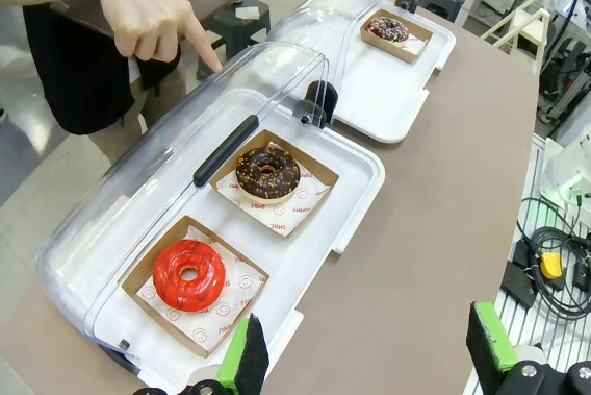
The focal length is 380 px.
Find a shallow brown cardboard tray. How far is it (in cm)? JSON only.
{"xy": [177, 232], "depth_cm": 47.0}
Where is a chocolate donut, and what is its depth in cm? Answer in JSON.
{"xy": [266, 170], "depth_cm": 52.9}
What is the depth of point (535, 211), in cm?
83.6
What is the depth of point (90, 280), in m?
0.287
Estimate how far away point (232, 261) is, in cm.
47.9
